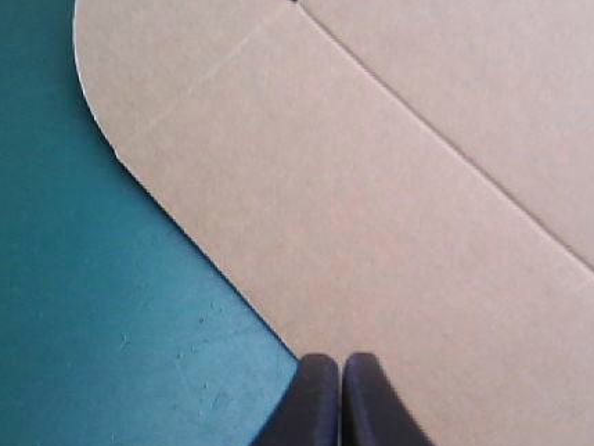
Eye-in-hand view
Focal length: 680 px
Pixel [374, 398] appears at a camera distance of 4 inches.
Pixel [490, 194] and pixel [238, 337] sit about 5 inches from each other.
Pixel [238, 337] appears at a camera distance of 10 inches.
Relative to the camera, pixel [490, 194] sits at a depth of 11 inches.
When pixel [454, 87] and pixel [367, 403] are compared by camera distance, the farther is pixel [454, 87].
